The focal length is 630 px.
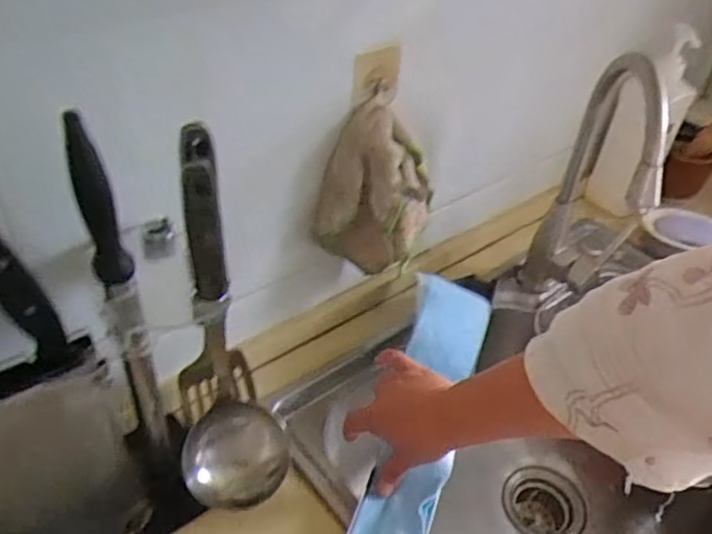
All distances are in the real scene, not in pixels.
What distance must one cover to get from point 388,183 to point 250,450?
0.943 feet

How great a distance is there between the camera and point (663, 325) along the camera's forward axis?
37.4cm

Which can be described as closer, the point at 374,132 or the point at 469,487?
the point at 374,132

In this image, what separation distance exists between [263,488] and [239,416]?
0.066m

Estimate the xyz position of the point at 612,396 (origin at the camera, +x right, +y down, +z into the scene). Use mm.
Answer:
(162, 82, 397)

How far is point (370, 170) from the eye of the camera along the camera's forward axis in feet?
2.061

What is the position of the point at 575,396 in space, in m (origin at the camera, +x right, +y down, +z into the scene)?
(0.147, 0.087, 0.422)

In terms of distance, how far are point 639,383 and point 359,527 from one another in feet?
1.030

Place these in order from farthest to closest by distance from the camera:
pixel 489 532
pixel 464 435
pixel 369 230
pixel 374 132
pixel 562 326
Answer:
pixel 489 532 → pixel 369 230 → pixel 374 132 → pixel 464 435 → pixel 562 326

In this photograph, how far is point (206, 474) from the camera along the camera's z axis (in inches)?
21.26

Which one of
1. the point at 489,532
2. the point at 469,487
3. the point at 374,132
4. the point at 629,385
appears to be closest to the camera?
the point at 629,385

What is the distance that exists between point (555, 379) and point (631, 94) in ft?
2.202

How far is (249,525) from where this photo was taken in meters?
0.585

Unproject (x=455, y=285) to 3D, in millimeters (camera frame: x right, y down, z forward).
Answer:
(123, 23, 782)

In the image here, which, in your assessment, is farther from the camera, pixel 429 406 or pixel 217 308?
pixel 429 406

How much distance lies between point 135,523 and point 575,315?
1.429 feet

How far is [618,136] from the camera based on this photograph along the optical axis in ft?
3.284

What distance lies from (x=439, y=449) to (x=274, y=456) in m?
0.146

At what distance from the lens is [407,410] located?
56.7 centimetres

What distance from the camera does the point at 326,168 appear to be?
2.045 ft

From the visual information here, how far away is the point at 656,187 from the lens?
1.863 ft

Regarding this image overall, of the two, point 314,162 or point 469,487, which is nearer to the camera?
point 314,162

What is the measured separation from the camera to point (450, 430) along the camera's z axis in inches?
21.13
